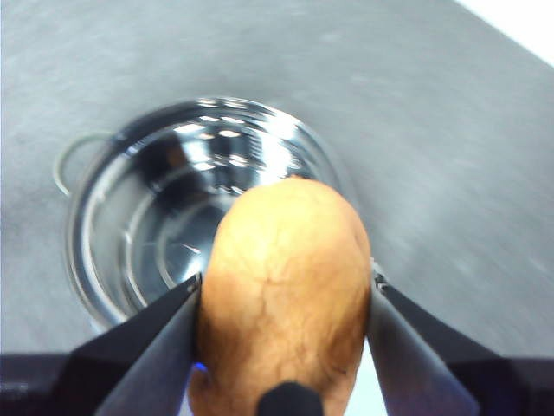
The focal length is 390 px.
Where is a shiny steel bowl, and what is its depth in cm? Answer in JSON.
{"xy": [152, 198], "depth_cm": 41.3}
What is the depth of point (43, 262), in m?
0.438
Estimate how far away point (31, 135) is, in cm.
48.9
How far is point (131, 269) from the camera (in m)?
0.392
